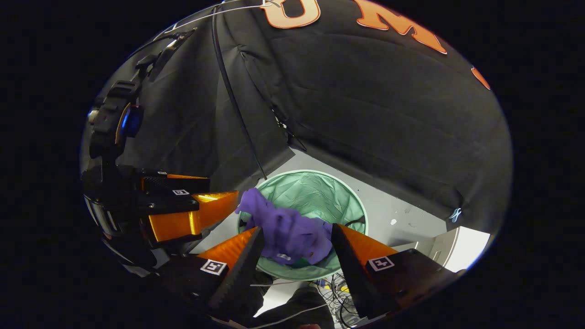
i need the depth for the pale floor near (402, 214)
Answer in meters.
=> 0.771 meters
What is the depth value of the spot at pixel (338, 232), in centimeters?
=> 14.1 centimeters
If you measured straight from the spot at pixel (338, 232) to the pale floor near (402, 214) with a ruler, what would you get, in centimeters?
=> 99.9 centimeters
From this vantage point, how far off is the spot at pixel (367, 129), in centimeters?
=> 65.8 centimeters
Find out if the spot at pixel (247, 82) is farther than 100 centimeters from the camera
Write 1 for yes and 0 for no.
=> 0
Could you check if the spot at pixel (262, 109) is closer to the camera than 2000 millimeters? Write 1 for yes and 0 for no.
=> 1
